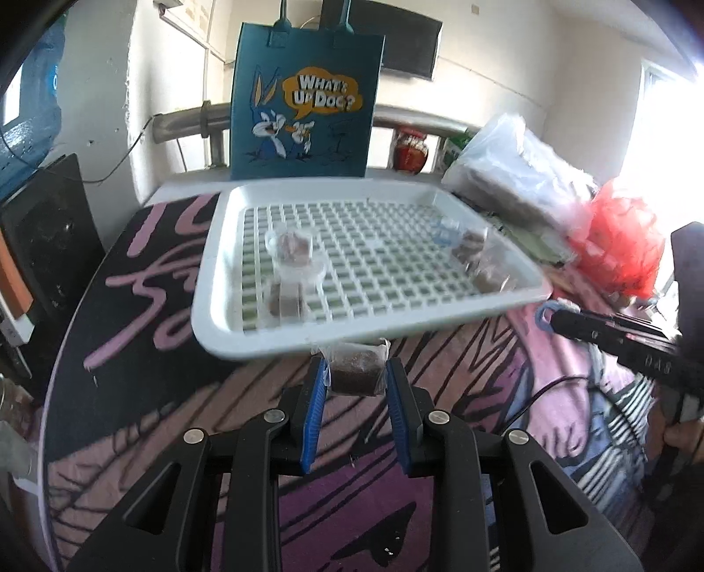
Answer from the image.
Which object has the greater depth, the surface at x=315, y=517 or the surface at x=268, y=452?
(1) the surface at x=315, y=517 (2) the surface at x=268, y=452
1

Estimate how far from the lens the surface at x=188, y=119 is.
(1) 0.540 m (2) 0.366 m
2

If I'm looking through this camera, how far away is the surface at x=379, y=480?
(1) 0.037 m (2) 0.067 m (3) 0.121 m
3

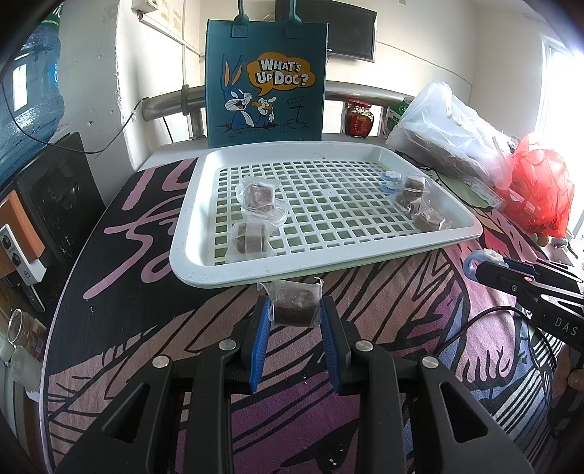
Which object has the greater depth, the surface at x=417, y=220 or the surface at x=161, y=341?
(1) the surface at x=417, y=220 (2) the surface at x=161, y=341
1

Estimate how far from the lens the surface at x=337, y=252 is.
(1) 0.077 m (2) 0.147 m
2

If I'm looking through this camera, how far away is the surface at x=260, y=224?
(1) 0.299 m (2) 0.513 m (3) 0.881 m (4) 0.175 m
4

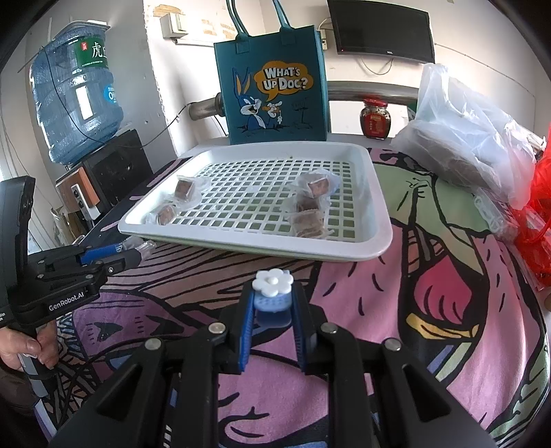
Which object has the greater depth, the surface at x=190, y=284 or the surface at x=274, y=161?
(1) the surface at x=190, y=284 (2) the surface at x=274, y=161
2

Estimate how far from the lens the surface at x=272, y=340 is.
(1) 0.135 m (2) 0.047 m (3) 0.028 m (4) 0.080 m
1

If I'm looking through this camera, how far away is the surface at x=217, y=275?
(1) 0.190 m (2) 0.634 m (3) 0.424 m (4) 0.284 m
1

